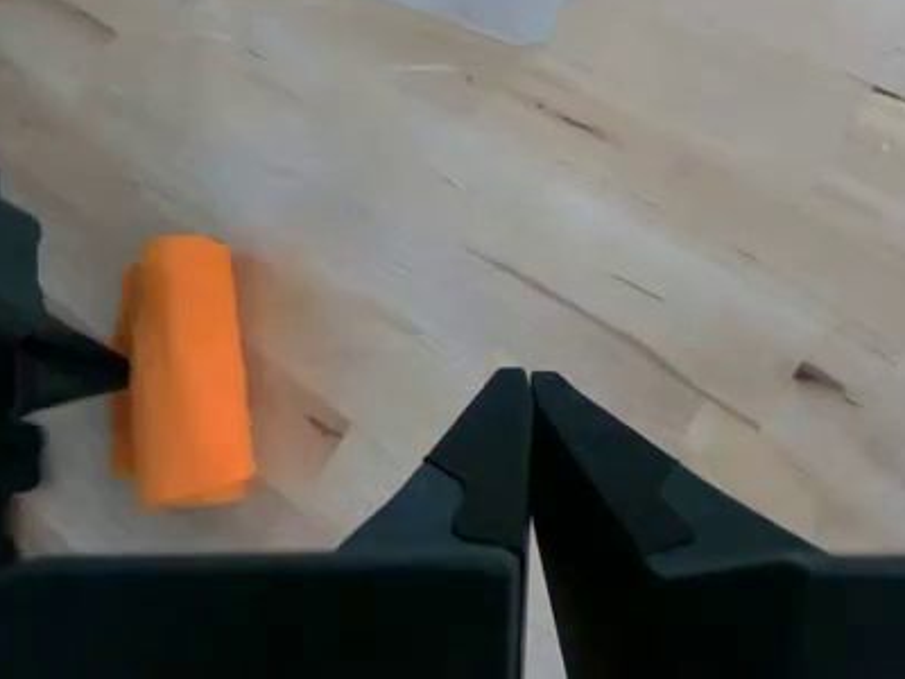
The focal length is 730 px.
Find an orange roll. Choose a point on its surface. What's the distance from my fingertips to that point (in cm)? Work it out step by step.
Where the fingertips would meet: pixel (529, 400), depth ≈ 10.9 cm
Orange roll: pixel (179, 417), depth ≈ 30.1 cm
Ahead = object depth − fingertip depth = 30.1 − 10.9 = 19.2 cm
Right of the fingertips ≈ -12.6 cm
Down from the fingertips ≈ 4.0 cm
Distance = √(ahead² + right² + down²) = √(19.2² + (-12.6)² + 4.0²) = 23.3 cm
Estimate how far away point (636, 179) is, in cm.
28.7
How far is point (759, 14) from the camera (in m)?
0.283
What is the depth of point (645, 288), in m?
0.280
